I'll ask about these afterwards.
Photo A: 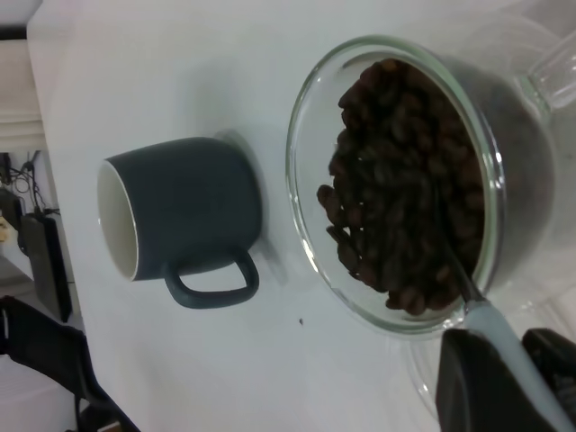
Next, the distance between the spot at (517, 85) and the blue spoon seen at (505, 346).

Approx. 6.6 centimeters

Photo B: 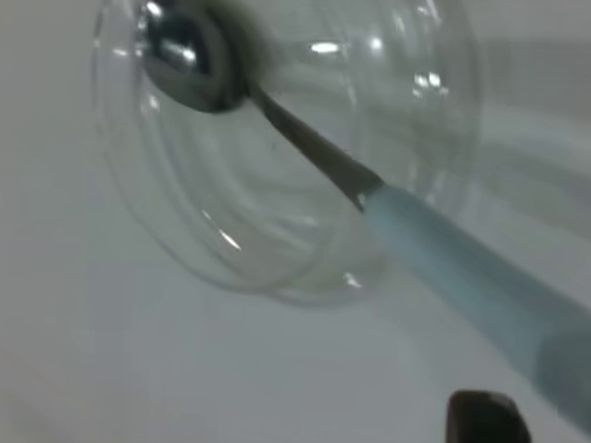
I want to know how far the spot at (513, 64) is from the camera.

Approx. 18.0 centimeters

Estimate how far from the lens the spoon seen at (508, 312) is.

Approx. 14.2 centimeters

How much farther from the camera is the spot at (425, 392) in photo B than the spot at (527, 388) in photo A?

10.0 centimeters

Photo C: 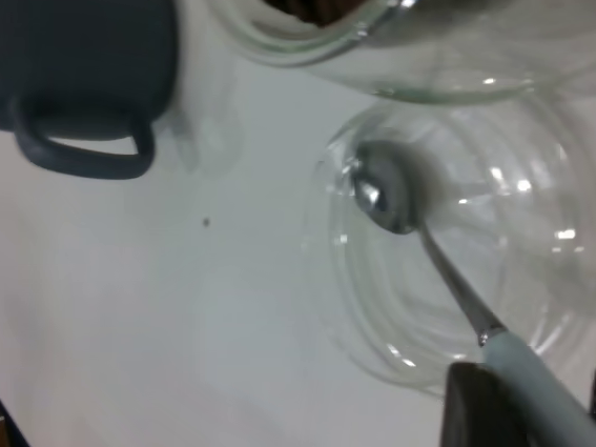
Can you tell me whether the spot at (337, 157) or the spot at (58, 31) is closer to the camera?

The spot at (337, 157)

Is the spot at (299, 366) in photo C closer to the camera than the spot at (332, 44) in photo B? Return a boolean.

False

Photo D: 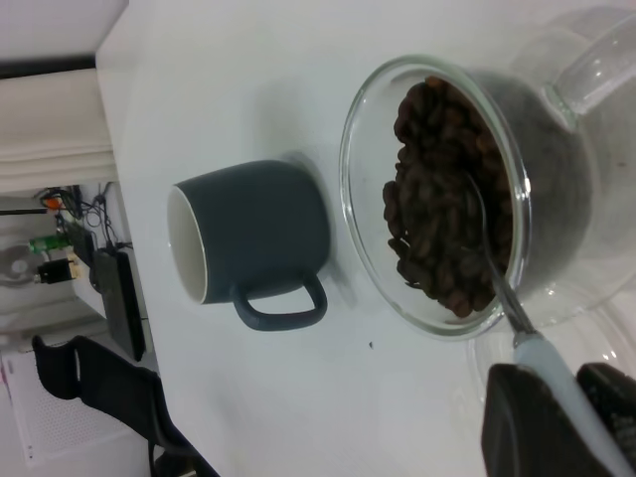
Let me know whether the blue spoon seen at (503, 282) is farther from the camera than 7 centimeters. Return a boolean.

True

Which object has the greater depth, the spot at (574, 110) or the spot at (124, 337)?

The spot at (124, 337)

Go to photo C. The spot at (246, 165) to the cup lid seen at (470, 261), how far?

Approx. 11.4 centimeters

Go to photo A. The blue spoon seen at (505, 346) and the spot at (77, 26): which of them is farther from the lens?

The spot at (77, 26)

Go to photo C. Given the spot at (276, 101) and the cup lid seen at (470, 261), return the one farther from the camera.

The spot at (276, 101)

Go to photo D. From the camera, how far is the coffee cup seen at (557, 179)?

Approx. 16.2 centimeters

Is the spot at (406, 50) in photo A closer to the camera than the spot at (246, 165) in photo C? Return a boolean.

True

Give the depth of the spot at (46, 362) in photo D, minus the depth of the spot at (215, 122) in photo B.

241.6 centimeters

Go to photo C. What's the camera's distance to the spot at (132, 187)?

Approx. 35.3 centimeters

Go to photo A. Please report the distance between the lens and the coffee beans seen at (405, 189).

Approx. 15.8 centimeters

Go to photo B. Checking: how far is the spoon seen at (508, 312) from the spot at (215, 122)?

Approx. 10.7 centimeters

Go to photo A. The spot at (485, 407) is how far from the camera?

Approx. 9.2 centimeters

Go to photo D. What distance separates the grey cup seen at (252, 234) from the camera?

Approx. 36.2 centimeters

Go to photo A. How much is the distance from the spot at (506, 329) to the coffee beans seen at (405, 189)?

Approx. 5.2 centimeters

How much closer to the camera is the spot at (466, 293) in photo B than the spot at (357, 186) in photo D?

6.8 centimeters

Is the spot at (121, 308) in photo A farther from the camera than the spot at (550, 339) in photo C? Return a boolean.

True

